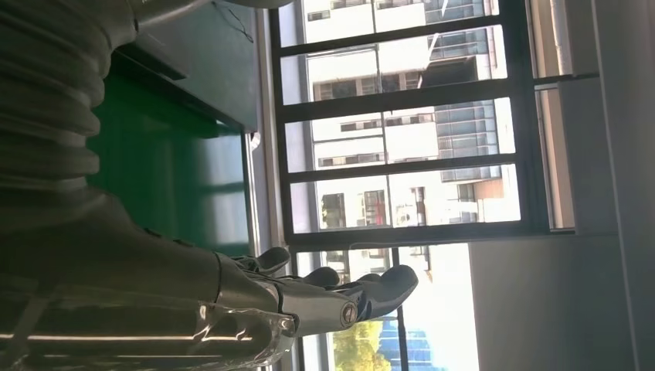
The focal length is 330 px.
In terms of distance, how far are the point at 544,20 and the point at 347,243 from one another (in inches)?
81.58

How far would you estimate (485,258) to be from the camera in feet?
7.520

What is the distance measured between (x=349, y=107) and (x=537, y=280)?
1.787m

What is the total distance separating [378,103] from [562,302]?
1.838 m

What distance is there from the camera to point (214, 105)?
56.9cm

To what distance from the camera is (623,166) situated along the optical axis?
1979 millimetres

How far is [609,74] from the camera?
201.6cm

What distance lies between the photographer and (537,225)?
2.209 metres

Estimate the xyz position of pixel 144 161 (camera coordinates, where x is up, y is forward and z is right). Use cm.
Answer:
(4.1, 47.7, -26.3)

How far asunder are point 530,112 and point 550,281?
1136mm

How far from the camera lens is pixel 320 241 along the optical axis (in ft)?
8.568

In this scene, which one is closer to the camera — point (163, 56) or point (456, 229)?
point (163, 56)

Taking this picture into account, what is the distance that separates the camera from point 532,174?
87.94 inches

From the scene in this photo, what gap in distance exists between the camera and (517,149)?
227.3 centimetres

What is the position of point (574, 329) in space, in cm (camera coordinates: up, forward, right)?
(-89.1, 209.8, 158.1)

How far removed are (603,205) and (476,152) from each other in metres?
0.822

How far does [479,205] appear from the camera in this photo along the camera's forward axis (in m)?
2.376

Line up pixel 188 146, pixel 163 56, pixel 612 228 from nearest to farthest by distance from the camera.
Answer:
pixel 163 56 → pixel 188 146 → pixel 612 228

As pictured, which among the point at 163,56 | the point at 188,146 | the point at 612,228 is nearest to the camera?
the point at 163,56

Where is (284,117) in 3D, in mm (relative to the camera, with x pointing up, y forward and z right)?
(592, 2734, -343)

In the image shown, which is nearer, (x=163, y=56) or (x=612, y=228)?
(x=163, y=56)

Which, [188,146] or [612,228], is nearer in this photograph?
[188,146]

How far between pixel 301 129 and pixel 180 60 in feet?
7.671
